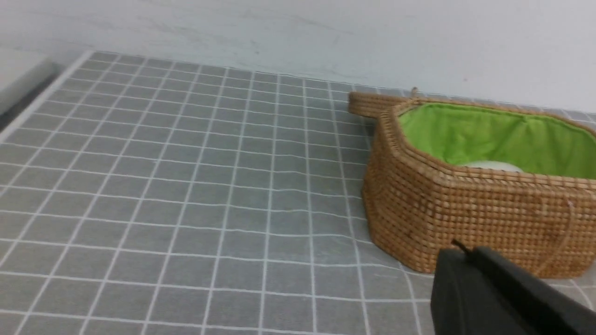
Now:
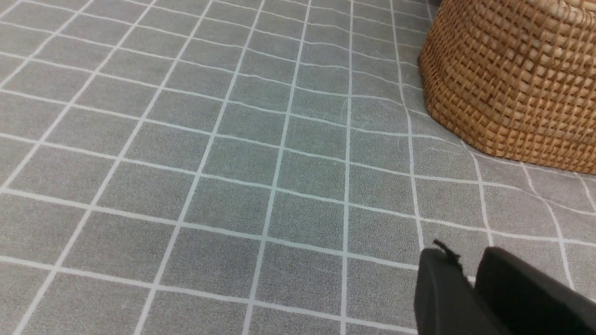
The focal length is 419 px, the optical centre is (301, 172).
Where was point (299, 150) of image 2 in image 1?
[276, 292]
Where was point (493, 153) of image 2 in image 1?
[423, 271]
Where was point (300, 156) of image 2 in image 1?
[277, 296]
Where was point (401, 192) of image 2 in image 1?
[355, 317]
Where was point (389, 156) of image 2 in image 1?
[345, 285]
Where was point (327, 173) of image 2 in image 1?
[299, 309]
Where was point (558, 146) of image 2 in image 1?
hidden
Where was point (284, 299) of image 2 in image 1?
out of view
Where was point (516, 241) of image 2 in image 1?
out of view
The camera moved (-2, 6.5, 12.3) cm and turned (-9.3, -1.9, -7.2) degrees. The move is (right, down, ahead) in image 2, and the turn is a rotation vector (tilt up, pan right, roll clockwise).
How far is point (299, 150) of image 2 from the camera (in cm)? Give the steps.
In image 1: (276, 292)
Lens distortion: small
With the camera's turn undone = (276, 292) rotated by (9.3, 1.9, 7.2) degrees = (280, 218)
Parallax in y = 218 - 150 = 68 px
Pixels from centre = 218 - 172 = 46 px
Depth = (focal length · move down - pixels from centre · move ahead) / parallax = (419 · 6.5 - 46 · 12.3) / 68 = (2723.5 - 565.8) / 68 = 2157.7 / 68 = 31.7 cm
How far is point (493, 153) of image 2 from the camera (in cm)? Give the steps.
In image 1: (423, 271)
Lens distortion: small
With the camera's turn undone = (423, 271) rotated by (9.3, 1.9, 7.2) degrees = (426, 217)
Parallax in x = 426 - 493 = -67 px
Pixels from centre = 426 - 301 = 125 px
Depth = (focal length · move right - pixels from centre · move ahead) / parallax = (419 · (-2) - 125 · 12.3) / (-67) = (-838 - 1537.5) / (-67) = -2375.5 / (-67) = 35.5 cm
